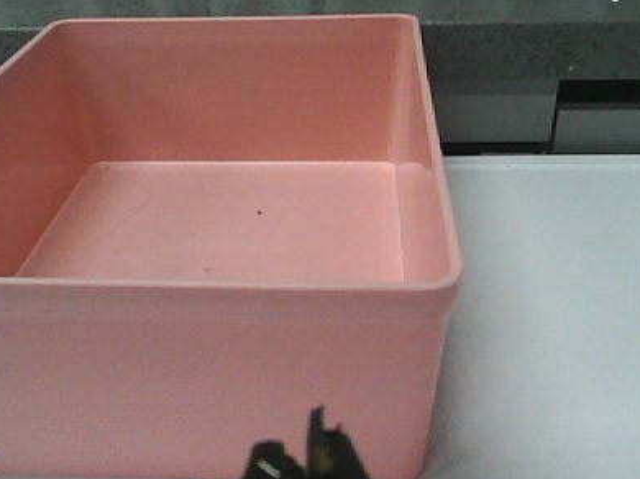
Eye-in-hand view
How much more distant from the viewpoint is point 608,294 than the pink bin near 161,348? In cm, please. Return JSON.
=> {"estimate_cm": 15.5}
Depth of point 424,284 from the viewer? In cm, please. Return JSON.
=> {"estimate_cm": 26.1}
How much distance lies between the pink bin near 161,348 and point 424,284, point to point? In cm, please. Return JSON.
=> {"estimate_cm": 9.3}
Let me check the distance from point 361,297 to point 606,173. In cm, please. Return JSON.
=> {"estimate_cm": 34.6}
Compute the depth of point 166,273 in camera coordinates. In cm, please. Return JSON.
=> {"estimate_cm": 44.9}
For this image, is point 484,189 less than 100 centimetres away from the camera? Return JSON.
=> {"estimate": true}
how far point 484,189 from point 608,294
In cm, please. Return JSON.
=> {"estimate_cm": 12.9}
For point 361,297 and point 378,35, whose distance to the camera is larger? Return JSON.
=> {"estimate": "point 378,35"}
